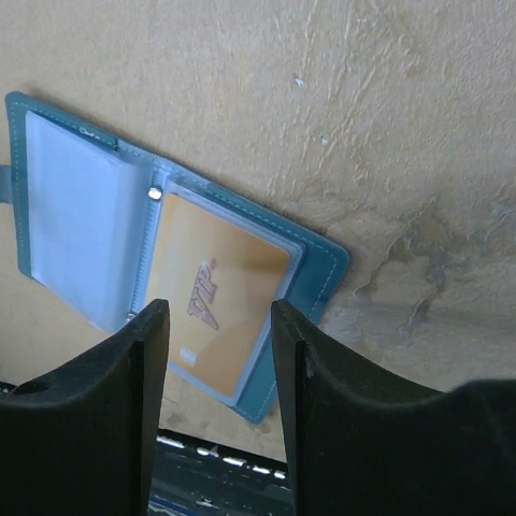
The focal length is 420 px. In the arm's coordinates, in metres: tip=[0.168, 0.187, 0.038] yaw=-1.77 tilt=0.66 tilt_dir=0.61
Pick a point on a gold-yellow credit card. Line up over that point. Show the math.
Gold-yellow credit card: at (221, 306)
Where the gripper would land: (249, 280)
Error right in the image ≈ -0.013 m
Error up in the image ≈ -0.017 m
Image right, in the arm's axes = (cos(yaw), sin(yaw)) = (cos(-1.77), sin(-1.77)) = (-0.198, -0.980)
Image up, in the arm's axes = (-sin(yaw), cos(yaw)) = (0.980, -0.198)
Move = error right * image right + error up * image up = -0.013 * (-0.198, -0.980) + (-0.017) * (0.980, -0.198) = (-0.014, 0.016) m
Goal = tip + move = (0.168, 0.187) + (-0.014, 0.016) = (0.154, 0.203) m
Length of the move = sqrt((-0.014)^2 + 0.016^2) = 0.021 m
Lined up already (within 0.02 m)? 0.021 >= 0.02, so no
